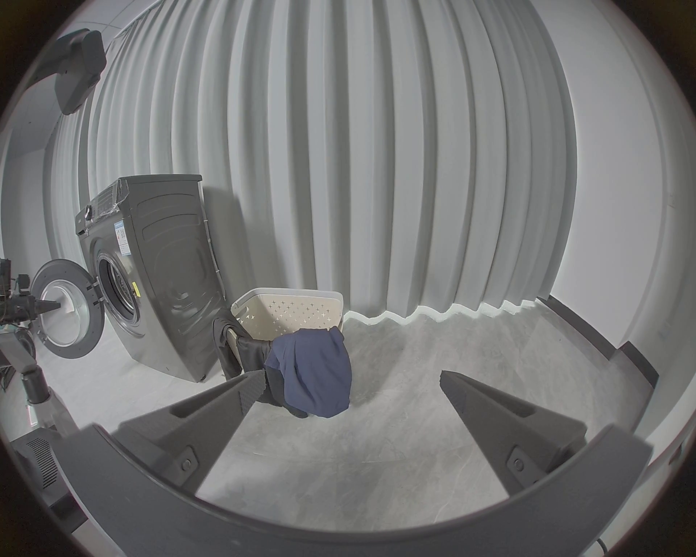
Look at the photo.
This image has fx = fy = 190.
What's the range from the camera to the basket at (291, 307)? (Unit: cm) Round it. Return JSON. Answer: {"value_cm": 71}
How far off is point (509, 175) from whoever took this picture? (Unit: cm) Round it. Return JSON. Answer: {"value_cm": 74}
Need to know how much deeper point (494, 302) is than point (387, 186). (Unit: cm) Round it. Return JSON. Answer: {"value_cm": 24}
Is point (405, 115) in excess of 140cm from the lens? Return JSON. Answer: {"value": false}
